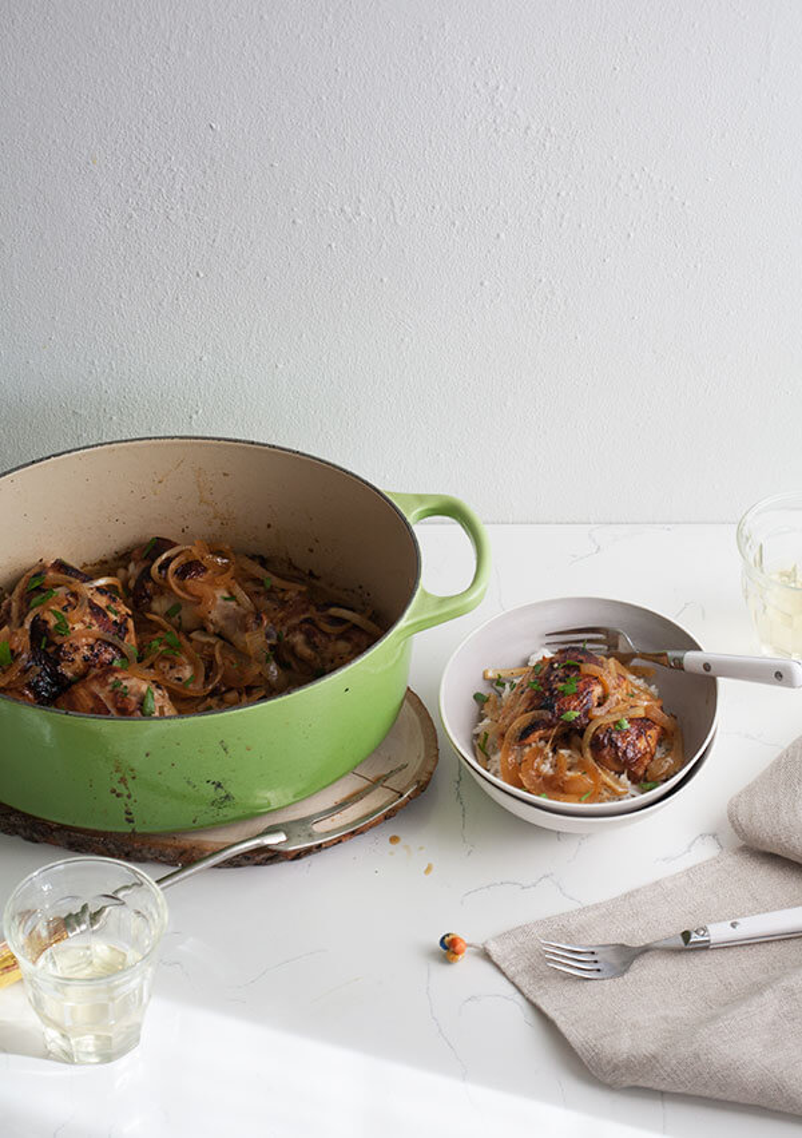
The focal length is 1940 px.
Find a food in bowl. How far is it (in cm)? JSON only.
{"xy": [578, 729], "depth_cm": 108.7}
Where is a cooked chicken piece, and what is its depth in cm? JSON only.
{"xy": [71, 625], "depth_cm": 110.7}
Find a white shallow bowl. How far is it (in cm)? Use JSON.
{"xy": [528, 639], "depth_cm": 118.0}
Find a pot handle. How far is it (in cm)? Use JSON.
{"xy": [481, 548], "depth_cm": 111.0}
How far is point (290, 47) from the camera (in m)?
1.137
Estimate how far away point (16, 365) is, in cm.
125.6
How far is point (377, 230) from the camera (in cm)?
121.3
